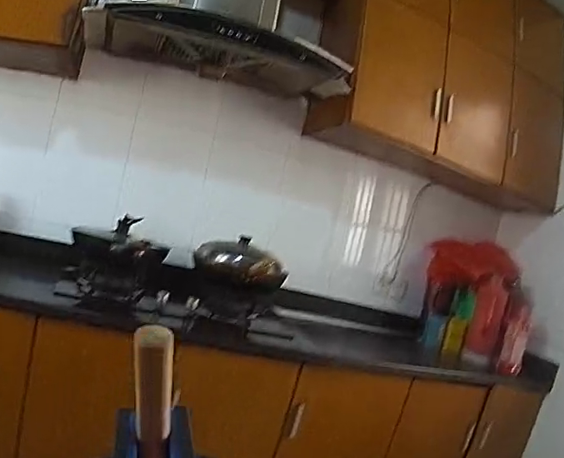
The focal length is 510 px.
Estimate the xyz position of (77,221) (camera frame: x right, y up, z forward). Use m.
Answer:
(-0.736, 0.039, 1.761)

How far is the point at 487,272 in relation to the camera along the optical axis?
2.082m

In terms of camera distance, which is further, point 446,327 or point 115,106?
point 446,327

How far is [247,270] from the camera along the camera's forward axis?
5.212 ft

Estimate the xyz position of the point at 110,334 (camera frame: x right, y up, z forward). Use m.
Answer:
(-0.448, -0.276, 1.271)

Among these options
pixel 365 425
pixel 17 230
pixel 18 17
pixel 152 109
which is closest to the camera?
pixel 18 17

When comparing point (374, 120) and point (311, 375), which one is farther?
point (374, 120)

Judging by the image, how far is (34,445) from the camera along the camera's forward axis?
1210mm

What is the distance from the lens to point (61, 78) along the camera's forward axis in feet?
5.657

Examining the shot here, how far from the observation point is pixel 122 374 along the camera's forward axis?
4.222ft

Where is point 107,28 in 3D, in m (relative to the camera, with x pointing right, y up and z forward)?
(-0.524, 0.666, 1.507)

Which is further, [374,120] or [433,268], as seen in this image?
[433,268]

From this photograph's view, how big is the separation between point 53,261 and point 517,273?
1.977 m

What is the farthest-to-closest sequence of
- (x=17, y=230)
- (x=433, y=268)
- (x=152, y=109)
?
(x=433, y=268), (x=152, y=109), (x=17, y=230)

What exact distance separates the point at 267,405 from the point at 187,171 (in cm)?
91.8

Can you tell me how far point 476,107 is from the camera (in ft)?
6.276

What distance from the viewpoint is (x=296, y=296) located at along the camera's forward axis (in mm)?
2073

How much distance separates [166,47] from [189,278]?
2.651ft

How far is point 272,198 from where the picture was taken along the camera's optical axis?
2.024 m

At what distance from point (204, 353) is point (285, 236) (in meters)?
0.784

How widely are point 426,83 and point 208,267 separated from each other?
105.3 centimetres

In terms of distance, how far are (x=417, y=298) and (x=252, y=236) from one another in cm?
85.4

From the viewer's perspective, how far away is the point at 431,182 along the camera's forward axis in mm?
2300
